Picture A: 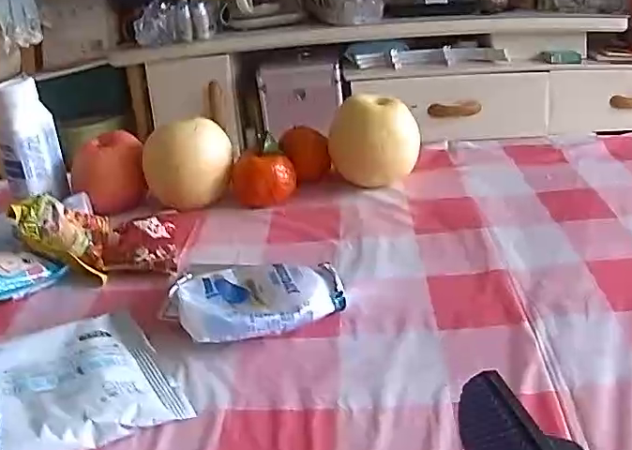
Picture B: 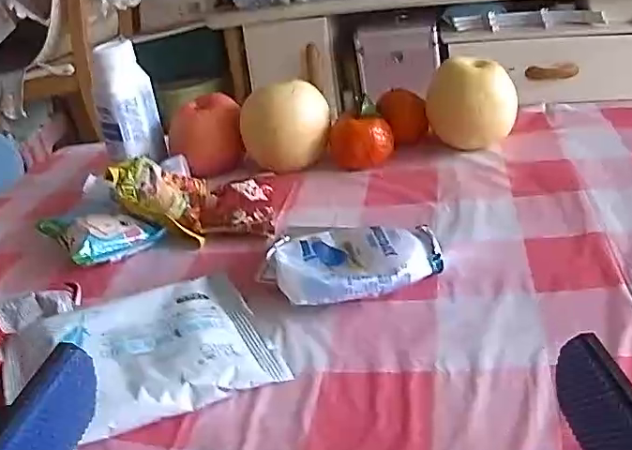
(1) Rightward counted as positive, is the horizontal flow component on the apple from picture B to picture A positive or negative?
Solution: negative
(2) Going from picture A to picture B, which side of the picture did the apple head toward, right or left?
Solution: right
